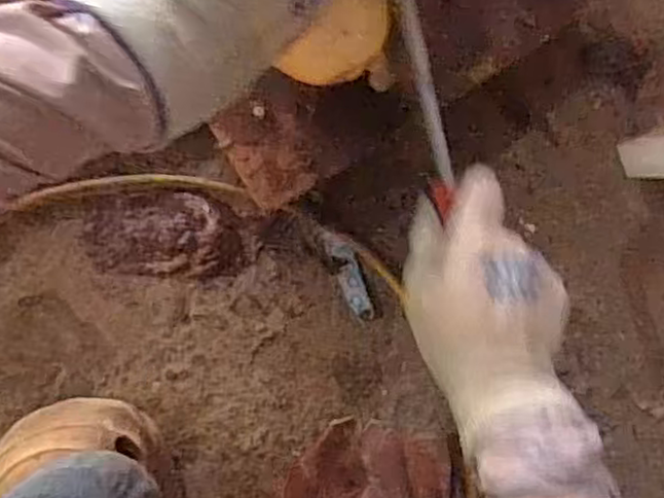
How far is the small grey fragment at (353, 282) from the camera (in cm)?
49.9
